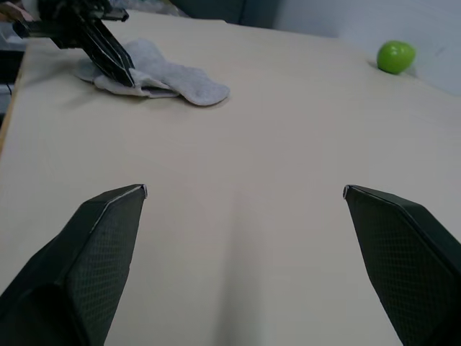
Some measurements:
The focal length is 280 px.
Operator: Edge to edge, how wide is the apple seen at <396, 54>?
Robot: 7.7 centimeters
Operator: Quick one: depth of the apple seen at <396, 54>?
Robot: 62.1 centimeters
